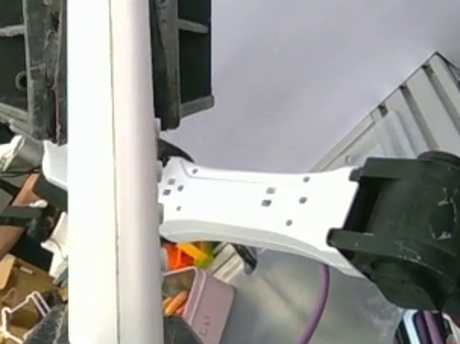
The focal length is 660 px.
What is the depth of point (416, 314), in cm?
52.8
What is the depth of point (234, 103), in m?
0.729
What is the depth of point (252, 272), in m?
0.794
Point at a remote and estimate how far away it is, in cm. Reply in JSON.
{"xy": [114, 187], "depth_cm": 11.9}
